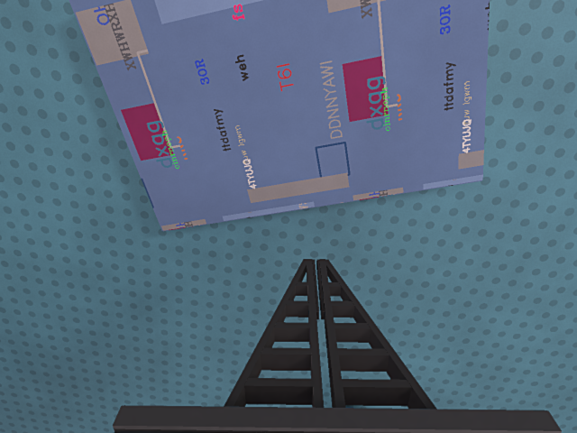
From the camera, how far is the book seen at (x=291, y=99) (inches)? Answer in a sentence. That's 8.5 inches.
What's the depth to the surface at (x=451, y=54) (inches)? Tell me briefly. Roughly 7.9 inches.
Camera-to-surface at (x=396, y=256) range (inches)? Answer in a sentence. The depth is 11.3 inches.
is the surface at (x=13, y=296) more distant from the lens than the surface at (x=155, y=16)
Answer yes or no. yes
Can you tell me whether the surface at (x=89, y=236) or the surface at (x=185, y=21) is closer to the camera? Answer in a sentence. The surface at (x=185, y=21) is nearer the lens.
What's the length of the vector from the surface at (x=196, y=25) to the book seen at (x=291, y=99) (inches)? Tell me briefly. 2.5 inches
